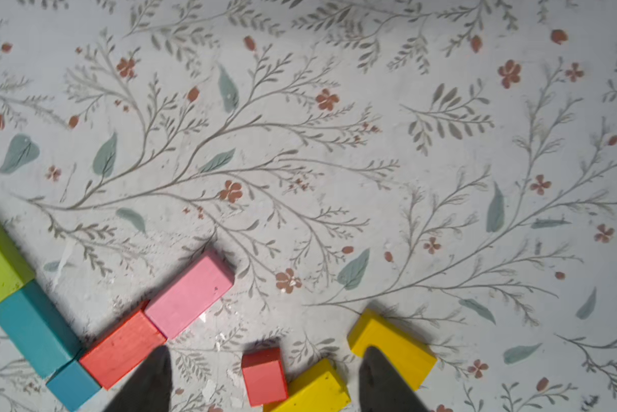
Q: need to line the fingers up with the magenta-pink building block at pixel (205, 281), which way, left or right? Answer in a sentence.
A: For alignment with the magenta-pink building block at pixel (205, 281), the direction of travel is left.
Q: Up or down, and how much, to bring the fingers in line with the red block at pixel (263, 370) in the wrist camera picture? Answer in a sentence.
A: In the end effector frame, the vertical misalignment between the approach axis and the red block at pixel (263, 370) is 5.7 inches down.
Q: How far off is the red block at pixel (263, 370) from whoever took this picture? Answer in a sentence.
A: In camera coordinates, the red block at pixel (263, 370) has a depth of 9.8 inches.
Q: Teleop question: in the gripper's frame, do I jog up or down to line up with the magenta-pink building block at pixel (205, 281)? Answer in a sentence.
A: To aim directly at the magenta-pink building block at pixel (205, 281), the end effector must shift, in its own frame, down.
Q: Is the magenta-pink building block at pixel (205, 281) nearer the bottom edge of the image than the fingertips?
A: No.
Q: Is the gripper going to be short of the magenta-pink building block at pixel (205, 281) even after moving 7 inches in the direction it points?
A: no
